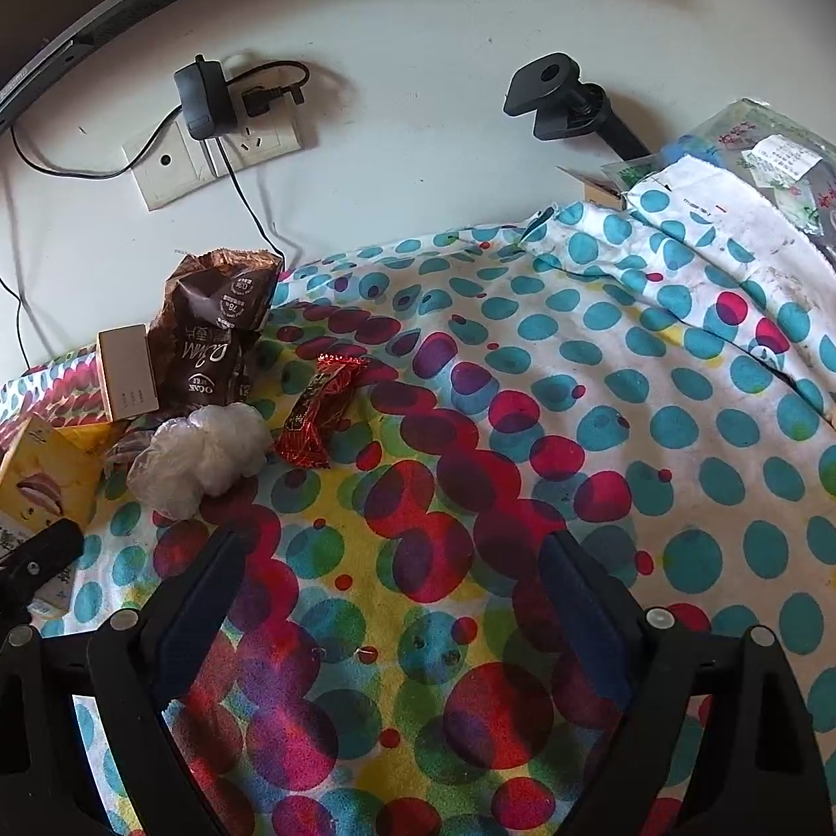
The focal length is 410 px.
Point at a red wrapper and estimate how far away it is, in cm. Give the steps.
Location: (320, 410)
Endpoints: (297, 400), (342, 417)
Size in the image = sqrt((342 - 297)**2 + (417 - 400)**2) = 48 px
Real size ~ 2.4 cm
Distance from the camera = focal length * real size / size in the image = 410 * 2.4 / 48 = 20.5 cm
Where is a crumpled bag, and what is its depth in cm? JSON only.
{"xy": [207, 463], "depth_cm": 17.1}
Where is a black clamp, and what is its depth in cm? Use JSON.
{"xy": [553, 97], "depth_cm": 21.6}
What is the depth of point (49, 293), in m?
0.368
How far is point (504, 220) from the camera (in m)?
0.359
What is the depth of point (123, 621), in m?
0.063
